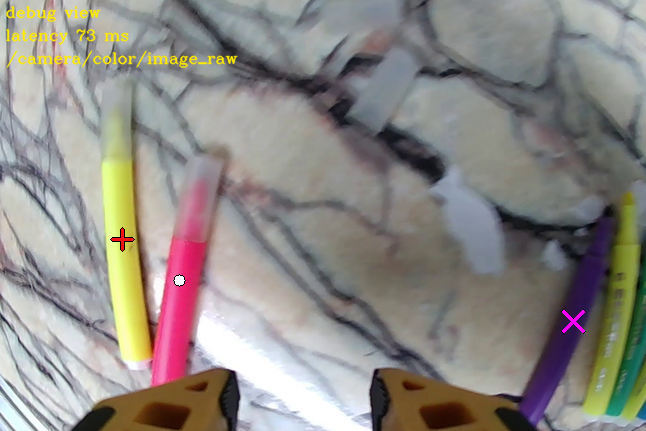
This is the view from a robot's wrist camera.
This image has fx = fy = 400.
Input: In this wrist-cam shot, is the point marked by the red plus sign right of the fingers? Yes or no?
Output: No.
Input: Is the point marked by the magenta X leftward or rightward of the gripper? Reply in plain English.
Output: Compared with the jaws, the point marked by the magenta X is off to the right.
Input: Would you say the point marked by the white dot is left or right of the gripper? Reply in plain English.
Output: To reach the point marked by the white dot, the hand has to go left.
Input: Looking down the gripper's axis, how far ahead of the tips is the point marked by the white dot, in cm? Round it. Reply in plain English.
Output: The forward distance from the fingertips along the tool axis to the point marked by the white dot is 6cm.
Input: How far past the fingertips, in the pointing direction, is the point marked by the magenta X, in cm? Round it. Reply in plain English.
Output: The along-axis distance from the fingertips to the point marked by the magenta X works out to 3cm.
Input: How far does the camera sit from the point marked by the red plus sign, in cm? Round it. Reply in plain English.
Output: Judging by eye, the point marked by the red plus sign is 16cm from the camera.
